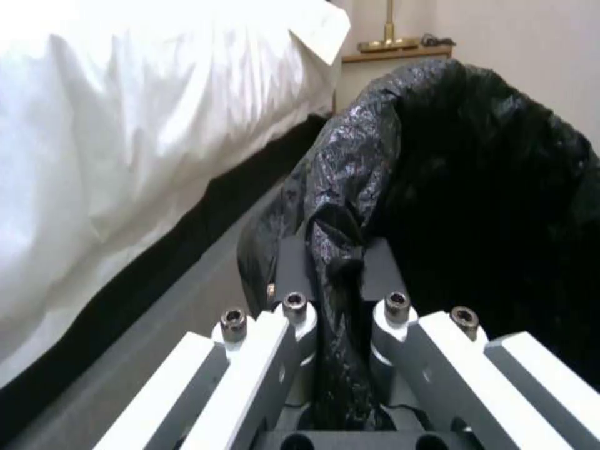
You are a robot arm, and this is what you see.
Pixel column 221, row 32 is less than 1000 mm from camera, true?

yep

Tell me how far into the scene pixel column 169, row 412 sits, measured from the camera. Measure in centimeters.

~7.1 cm

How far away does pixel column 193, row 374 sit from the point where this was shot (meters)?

~0.079 m

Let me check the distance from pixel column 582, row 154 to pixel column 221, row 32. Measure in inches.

~21.5 in

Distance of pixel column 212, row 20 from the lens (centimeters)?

~54.4 cm

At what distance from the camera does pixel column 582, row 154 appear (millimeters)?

~172 mm

